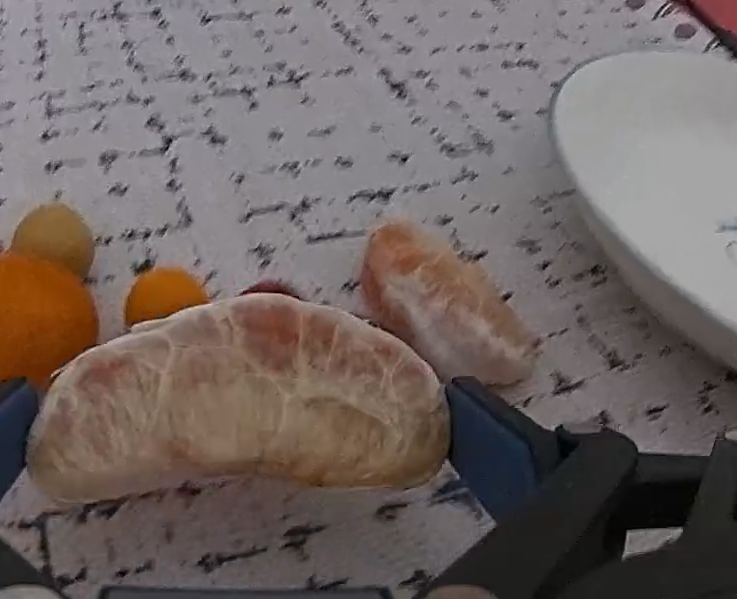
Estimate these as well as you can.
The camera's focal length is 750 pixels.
[INFO] the tabletop at (251,105)-the spot at (253,565) closer to camera: the spot at (253,565)
[INFO] camera depth of the spot at (451,349): 20.7cm
[INFO] the large peeled pomelo segment at (241,409) distance from viewpoint: 12.7cm
